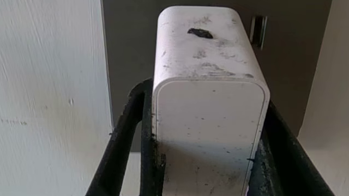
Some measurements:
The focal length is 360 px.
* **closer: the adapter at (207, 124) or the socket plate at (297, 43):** the adapter
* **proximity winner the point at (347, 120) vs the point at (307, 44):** the point at (307, 44)
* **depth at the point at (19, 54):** 7 inches
